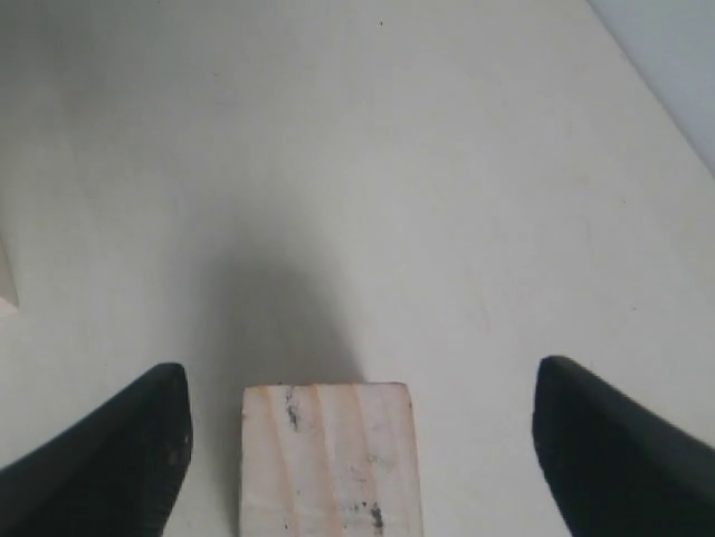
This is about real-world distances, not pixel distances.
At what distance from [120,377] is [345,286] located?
3.50 inches

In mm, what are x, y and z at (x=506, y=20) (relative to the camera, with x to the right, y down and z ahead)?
(82, -123, 302)

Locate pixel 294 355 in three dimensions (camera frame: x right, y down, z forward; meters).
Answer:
(-0.023, 0.041, 0.210)

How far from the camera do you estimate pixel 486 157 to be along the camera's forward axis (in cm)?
26.4

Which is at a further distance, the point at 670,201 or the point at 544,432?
the point at 670,201

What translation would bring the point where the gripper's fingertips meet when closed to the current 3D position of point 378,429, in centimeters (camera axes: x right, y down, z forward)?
(0.5, 1.7, 3.4)

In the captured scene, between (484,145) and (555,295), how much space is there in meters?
0.078

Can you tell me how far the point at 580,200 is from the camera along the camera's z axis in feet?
0.873

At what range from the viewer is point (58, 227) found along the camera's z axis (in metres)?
0.210

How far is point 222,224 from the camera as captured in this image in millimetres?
223

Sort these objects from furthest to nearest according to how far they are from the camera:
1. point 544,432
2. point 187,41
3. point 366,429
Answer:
1. point 187,41
2. point 366,429
3. point 544,432

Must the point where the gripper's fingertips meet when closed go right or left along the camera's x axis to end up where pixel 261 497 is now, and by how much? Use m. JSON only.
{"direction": "left", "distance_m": 0.026}

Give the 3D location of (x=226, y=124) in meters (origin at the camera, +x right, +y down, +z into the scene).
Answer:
(-0.057, -0.054, 0.241)

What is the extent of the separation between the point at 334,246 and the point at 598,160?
0.146 metres

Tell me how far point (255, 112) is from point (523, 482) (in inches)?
7.39

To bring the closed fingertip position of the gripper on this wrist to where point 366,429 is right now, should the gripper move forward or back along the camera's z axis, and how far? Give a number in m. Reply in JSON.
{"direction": "forward", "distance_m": 0.033}

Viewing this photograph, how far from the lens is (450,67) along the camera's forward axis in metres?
0.281

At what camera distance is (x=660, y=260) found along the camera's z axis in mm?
263

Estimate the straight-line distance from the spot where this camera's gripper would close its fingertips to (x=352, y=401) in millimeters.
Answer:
37

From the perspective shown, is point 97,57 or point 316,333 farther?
point 97,57

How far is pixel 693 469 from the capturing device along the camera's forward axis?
75mm

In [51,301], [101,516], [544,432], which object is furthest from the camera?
[51,301]

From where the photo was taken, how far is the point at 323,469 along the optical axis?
0.484 feet

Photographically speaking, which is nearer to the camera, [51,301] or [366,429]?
[366,429]

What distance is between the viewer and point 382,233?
23.7cm

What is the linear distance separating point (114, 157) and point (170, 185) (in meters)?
0.025

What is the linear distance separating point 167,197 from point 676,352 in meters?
0.229
